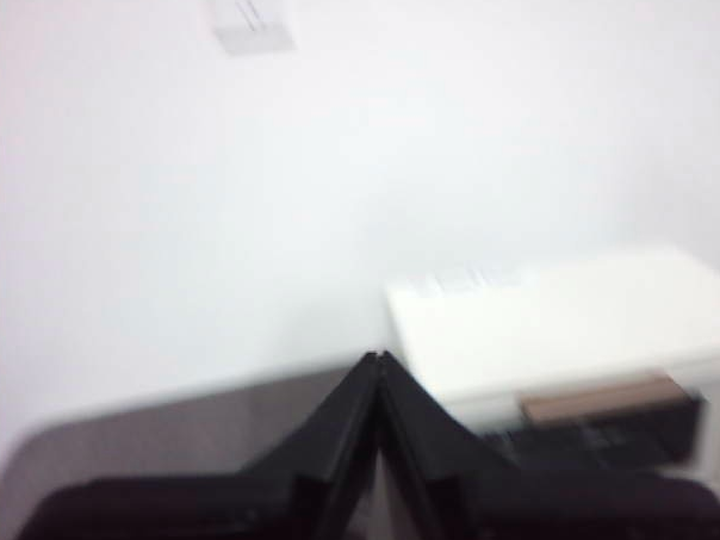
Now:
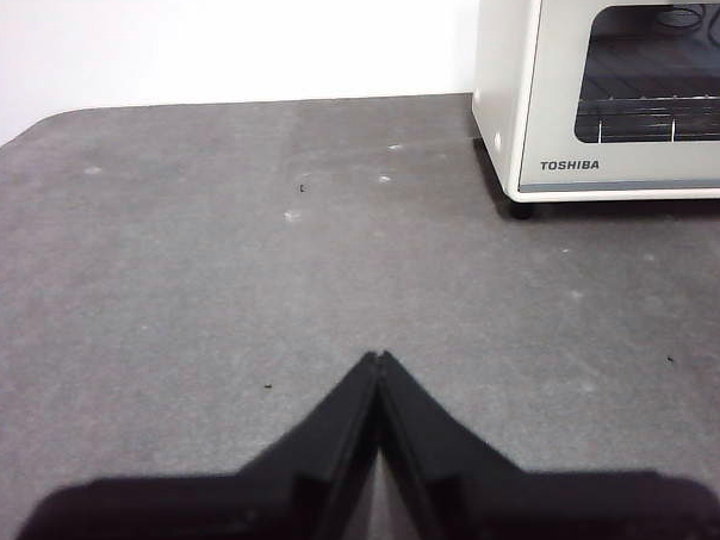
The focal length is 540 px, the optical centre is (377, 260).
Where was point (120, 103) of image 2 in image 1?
[79, 408]
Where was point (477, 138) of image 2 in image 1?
hidden
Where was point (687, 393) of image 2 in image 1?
out of view
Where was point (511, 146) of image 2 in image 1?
hidden
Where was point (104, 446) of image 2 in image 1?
out of view
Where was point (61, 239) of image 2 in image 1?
out of view
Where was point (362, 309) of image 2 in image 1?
out of view
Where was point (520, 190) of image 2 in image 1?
hidden
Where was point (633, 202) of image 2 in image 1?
hidden
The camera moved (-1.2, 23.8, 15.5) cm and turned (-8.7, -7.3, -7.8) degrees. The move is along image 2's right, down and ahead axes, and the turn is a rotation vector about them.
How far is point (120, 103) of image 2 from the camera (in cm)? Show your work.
Same point in image 1: (79, 408)
Lens distortion: small
With the camera's turn undone = (79, 408) rotated by (8.7, 7.3, 7.8) degrees = (159, 283)
Parallax in y = 283 − 103 = 180 px
Pixels from centre = 283 − 260 = 23 px
Depth = (focal length × move down − pixels from centre × move ahead) / parallax = (540 × 23.8 − 23 × 15.5) / 180 = (12852 − 356.5) / 180 = 12495.5 / 180 = 69.4 cm
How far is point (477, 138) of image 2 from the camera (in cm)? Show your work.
Same point in image 1: hidden, so can't triangulate
Depth by eye ≈ 57.2 cm
